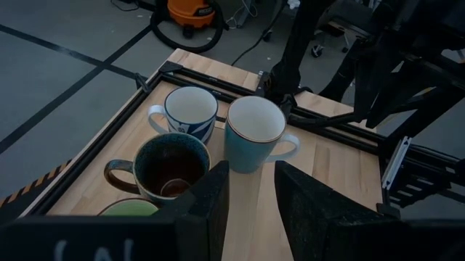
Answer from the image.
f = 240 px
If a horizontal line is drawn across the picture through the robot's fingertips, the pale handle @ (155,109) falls above it.
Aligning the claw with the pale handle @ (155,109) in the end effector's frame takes 136 mm left and 38 mm down.
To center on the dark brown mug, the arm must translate left.
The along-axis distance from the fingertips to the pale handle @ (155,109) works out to 268 mm.
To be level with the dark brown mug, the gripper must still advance 230 mm.
